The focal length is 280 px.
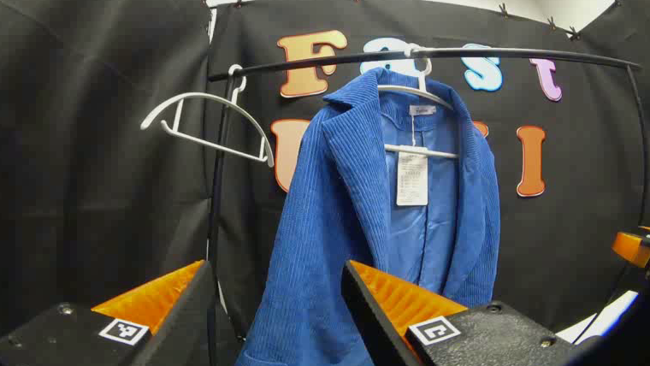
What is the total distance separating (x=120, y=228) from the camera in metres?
0.59

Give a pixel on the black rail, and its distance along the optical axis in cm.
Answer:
(505, 53), 34.4 cm

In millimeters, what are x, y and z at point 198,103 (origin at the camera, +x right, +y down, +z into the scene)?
(-509, -361, 980)

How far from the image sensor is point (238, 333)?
104.5 centimetres

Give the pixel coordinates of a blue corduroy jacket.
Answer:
(358,231)

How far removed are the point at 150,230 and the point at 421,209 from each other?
2.609 ft

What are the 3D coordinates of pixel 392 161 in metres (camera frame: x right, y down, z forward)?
(0.095, -0.032, 0.374)

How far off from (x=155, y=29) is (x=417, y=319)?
952 mm

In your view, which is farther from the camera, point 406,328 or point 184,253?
point 184,253

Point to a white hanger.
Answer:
(418,91)

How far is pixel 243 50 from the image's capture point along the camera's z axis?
41.15 inches

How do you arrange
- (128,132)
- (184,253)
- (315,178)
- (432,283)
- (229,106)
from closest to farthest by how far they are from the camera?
(315,178)
(432,283)
(229,106)
(128,132)
(184,253)

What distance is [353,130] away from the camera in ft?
0.86

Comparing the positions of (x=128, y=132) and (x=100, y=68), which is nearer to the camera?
(x=100, y=68)

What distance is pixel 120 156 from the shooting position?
0.57 m

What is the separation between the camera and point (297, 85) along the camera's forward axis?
999 mm

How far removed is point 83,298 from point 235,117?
93.0 cm

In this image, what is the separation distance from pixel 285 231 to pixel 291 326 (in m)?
0.11

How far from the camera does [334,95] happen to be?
0.29 m

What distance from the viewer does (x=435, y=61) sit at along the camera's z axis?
0.97 m
